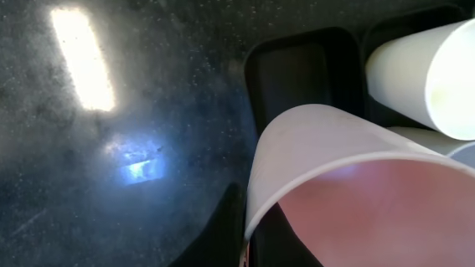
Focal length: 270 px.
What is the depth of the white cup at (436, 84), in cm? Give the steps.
True size ≈ 6.4 cm
Edges: (436, 28), (436, 129)
Size in the image = 129 - 28 = 101 px
Distance from the camera = focal length · true size / size in the image = 270 · 6.4 / 101 = 17.1 cm
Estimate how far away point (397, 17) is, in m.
0.224
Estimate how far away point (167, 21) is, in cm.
21.3
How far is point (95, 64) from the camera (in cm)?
20.9
